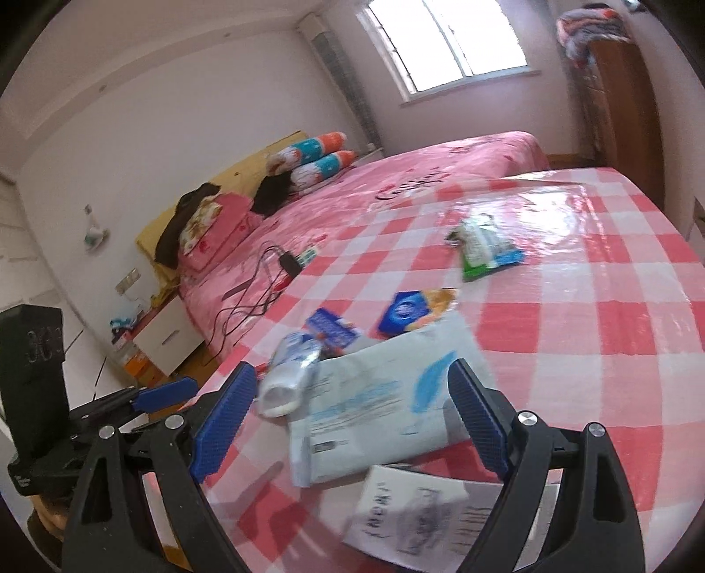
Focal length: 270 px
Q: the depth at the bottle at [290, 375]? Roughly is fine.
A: About 18 cm
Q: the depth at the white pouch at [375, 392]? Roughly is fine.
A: About 17 cm
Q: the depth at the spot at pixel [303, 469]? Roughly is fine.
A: About 15 cm
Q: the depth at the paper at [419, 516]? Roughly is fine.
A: About 10 cm
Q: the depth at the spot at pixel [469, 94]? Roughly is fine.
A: About 184 cm
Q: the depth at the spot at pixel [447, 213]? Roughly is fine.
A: About 43 cm
